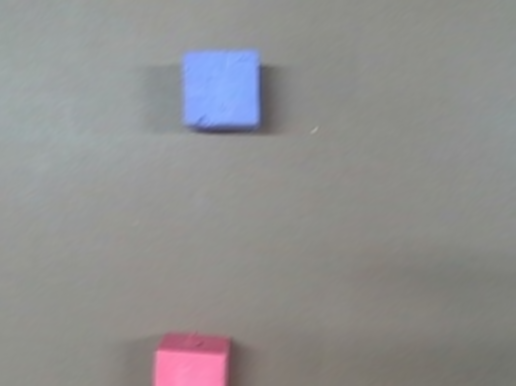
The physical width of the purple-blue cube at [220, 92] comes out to 6.3 cm.
